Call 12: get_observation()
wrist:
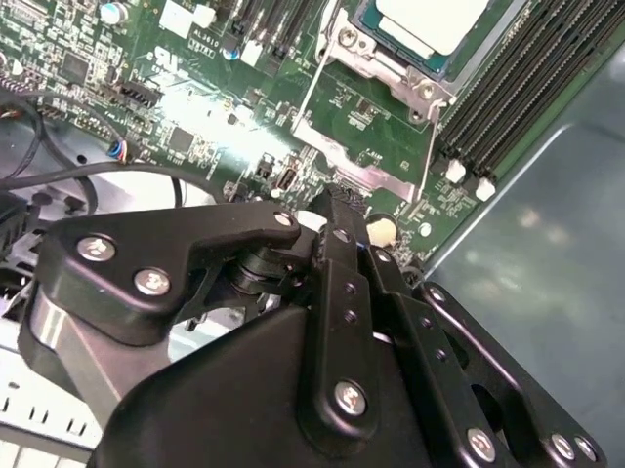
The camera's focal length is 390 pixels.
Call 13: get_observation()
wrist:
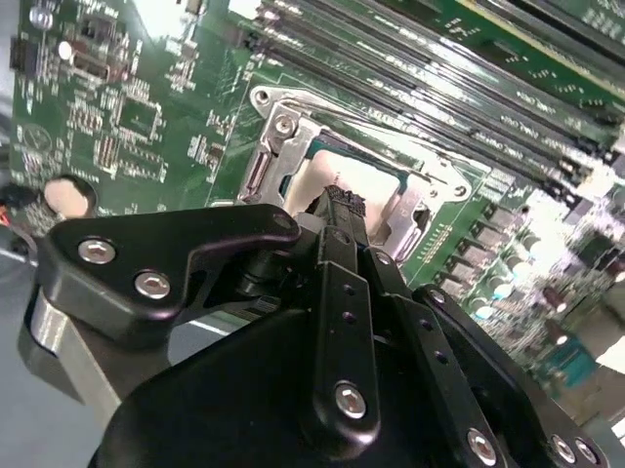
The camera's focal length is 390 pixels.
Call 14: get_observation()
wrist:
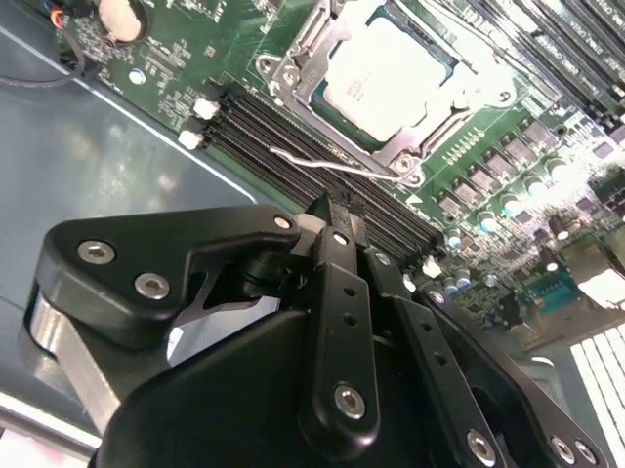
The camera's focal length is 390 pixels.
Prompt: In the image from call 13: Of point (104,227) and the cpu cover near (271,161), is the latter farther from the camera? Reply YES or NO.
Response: YES

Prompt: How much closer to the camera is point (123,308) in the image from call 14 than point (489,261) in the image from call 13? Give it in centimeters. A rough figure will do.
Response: 12 cm

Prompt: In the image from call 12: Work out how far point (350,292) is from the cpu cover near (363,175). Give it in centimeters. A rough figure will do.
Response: 13 cm

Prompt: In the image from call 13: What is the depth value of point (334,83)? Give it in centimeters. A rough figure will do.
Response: 15 cm

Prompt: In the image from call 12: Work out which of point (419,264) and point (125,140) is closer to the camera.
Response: point (125,140)

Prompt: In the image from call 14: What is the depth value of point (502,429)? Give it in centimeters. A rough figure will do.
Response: 9 cm

